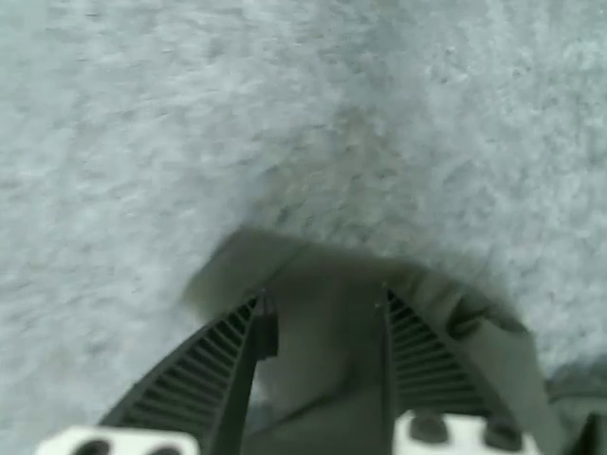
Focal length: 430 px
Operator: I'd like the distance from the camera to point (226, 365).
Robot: I'd say 3.8 in.
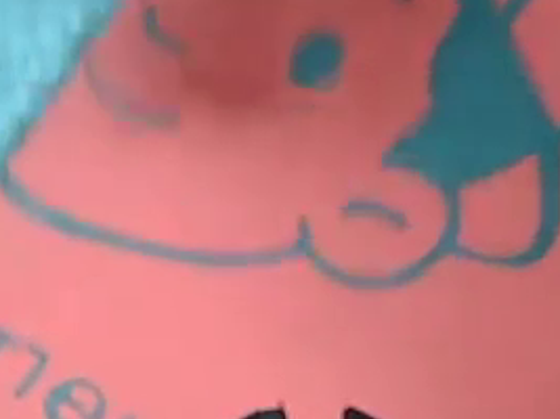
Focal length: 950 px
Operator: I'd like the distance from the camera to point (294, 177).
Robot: I'd say 6.7 in.
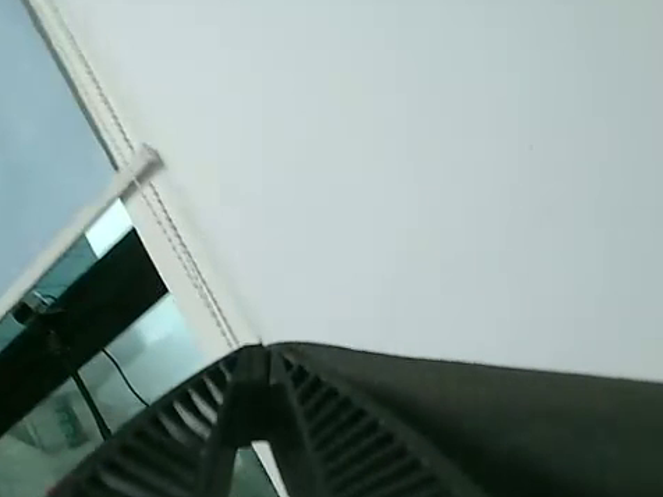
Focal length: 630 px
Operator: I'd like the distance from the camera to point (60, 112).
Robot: I'd say 27.0 in.
